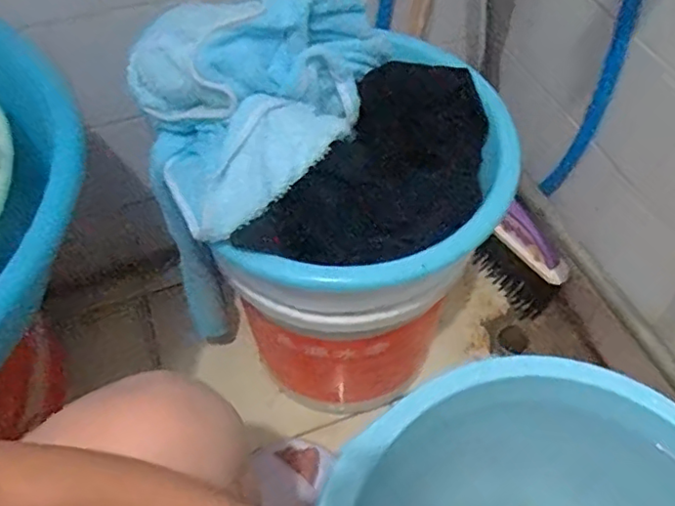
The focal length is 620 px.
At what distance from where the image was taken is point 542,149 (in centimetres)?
86.8

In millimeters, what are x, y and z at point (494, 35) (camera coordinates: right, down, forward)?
(214, -296, 824)

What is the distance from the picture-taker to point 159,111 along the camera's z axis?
0.566 meters

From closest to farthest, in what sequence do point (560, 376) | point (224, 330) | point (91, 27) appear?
point (560, 376) < point (91, 27) < point (224, 330)

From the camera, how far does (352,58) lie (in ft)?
1.971

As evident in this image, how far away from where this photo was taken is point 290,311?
60.9cm

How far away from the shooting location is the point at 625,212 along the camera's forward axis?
2.437 ft

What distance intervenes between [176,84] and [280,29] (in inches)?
4.17

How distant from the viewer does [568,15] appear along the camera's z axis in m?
0.772

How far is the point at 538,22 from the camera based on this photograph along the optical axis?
2.611 feet

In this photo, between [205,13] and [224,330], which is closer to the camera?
[205,13]

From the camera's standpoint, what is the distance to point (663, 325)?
0.715 m

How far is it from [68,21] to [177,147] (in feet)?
0.770

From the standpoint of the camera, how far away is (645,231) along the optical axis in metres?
0.722

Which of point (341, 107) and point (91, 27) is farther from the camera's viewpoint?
point (91, 27)

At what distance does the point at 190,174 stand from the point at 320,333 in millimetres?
213

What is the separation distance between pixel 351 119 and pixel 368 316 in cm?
19.3

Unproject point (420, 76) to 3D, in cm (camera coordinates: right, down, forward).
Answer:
(8.1, -17.3, 59.5)

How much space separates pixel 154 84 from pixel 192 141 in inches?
2.34

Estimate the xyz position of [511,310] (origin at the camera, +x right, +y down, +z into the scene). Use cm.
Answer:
(27.2, 8.8, 96.5)

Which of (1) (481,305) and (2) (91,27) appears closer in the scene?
(2) (91,27)

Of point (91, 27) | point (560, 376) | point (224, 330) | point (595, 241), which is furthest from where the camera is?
point (224, 330)

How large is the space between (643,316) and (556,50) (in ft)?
1.176
